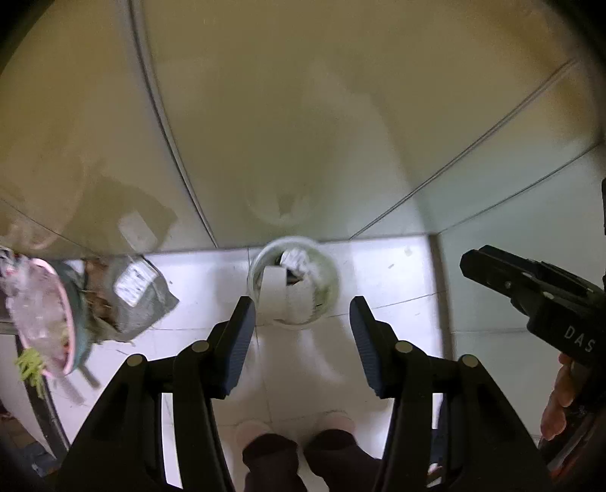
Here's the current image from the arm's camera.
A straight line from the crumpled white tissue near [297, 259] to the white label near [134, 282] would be 421 mm long.
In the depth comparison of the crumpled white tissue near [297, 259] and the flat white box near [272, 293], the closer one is the flat white box.
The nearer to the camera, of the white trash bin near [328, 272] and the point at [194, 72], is the point at [194, 72].
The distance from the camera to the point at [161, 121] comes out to 141 mm.
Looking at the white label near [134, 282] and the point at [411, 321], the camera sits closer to the white label near [134, 282].
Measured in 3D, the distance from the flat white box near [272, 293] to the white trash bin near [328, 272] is 129 mm.
